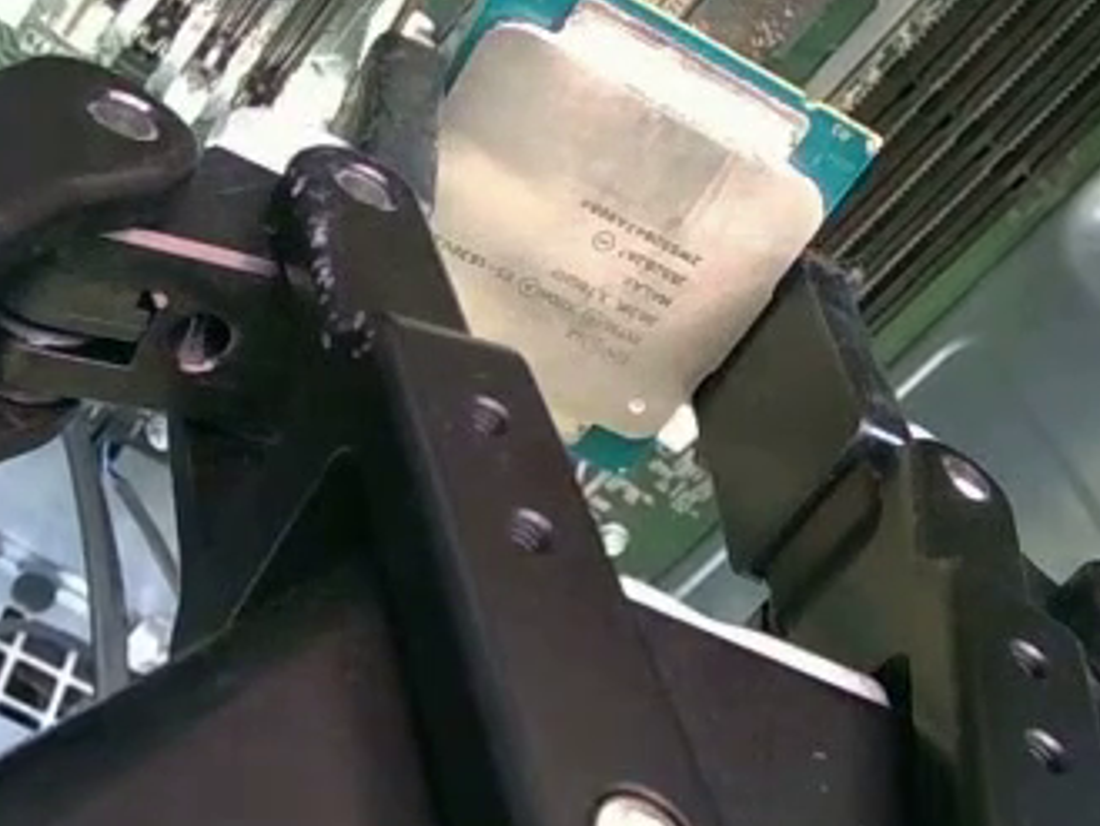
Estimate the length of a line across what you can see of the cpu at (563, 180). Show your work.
Actual size ~ 4.2 cm
Opposite edges: (441, 99), (759, 310)
Size in the image = sqrt((759 - 441)**2 + (310 - 99)**2) = 382 px
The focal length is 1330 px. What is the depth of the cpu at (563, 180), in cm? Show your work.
Depth = focal length * actual size / size in the image = 1330 * 4.2 / 382 = 14.6 cm
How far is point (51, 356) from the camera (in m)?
0.099
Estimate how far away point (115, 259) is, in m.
0.099
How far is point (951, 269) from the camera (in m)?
0.268
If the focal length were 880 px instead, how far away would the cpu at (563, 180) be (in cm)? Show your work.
Depth = focal length * actual size / size in the image = 880 * 4.2 / 382 = 9.7 cm
